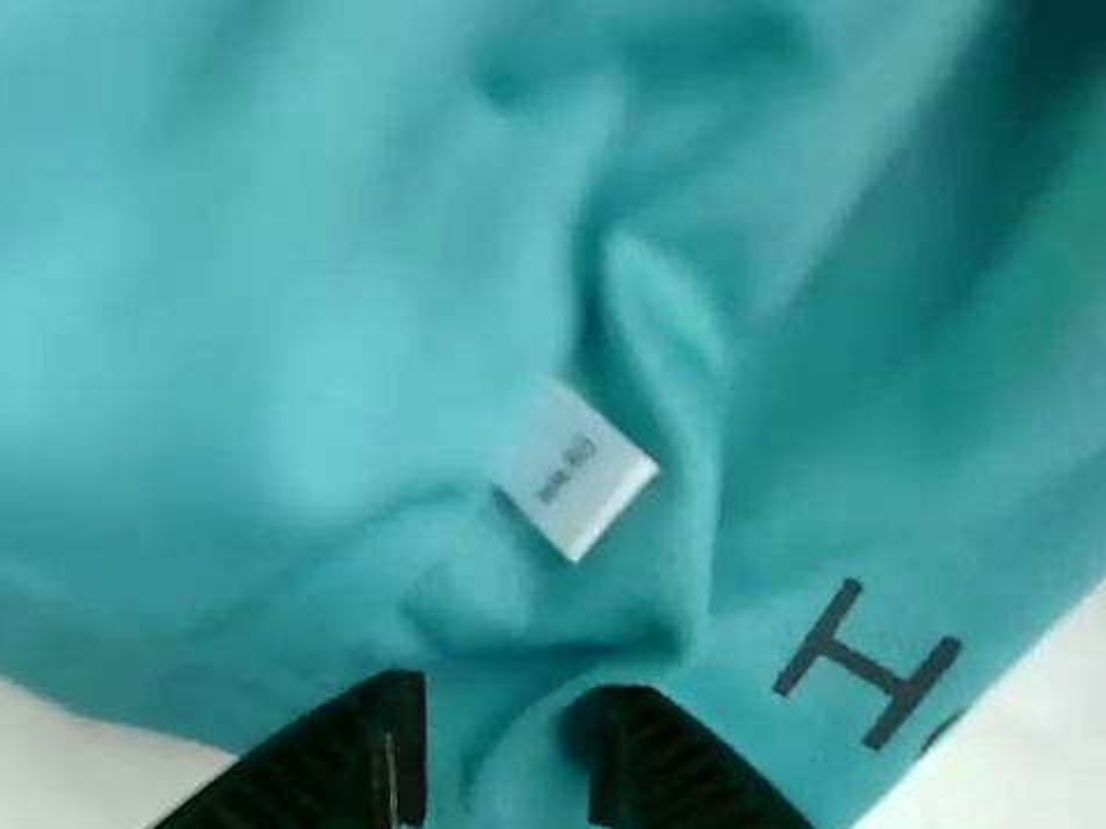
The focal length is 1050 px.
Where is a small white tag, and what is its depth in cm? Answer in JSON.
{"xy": [575, 477], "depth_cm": 12.8}
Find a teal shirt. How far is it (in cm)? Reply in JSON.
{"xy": [672, 219], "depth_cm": 11.9}
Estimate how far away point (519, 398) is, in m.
0.13
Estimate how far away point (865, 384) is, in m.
0.12
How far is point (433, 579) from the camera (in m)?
0.13
